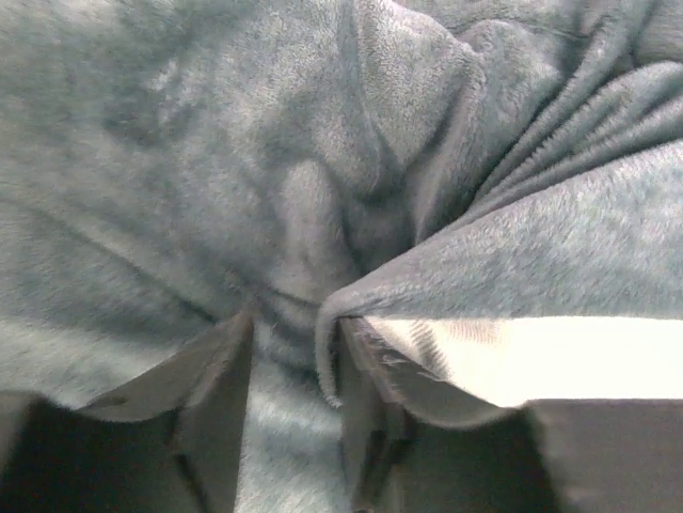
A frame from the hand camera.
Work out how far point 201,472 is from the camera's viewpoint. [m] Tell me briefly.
The camera sees point 201,472 at a depth of 0.074 metres.

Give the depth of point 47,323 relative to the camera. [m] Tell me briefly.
The distance between the lens and point 47,323 is 0.154 metres.

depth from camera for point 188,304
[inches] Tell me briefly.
The depth of point 188,304 is 7.0 inches.

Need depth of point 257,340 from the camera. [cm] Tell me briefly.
Point 257,340 appears at a camera distance of 18.7 centimetres.

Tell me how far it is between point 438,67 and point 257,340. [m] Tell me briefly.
Point 257,340 lies at a distance from point 438,67 of about 0.132 metres.

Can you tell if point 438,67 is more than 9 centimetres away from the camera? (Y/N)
Y.

